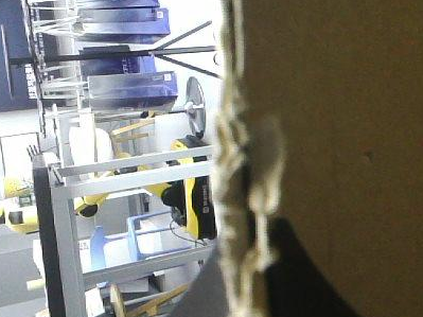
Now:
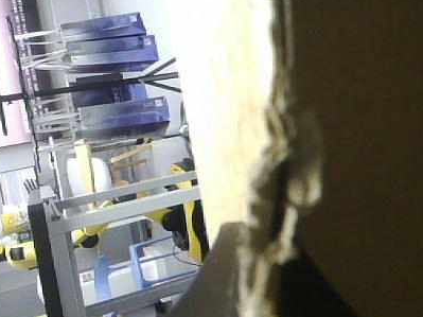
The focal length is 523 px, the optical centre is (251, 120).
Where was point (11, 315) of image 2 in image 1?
[6, 277]
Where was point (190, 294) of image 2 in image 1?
on the gripper
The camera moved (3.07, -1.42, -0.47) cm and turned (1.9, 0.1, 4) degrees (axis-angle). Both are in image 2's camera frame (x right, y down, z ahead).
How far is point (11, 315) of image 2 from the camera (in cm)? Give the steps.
Match in image 1: (6, 277)
Lens distortion: small
Without the rotation = (6, 277) rotated by (-1.9, -0.1, -4) degrees = (14, 313)
Shift in x = 14 - 11 = 3 px, too small to triangulate
Depth by eye ≈ 405.9 cm
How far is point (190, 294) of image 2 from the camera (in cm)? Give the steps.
Match in image 1: it moves with the camera, so can't triangulate
Depth by eye ≈ 8.5 cm
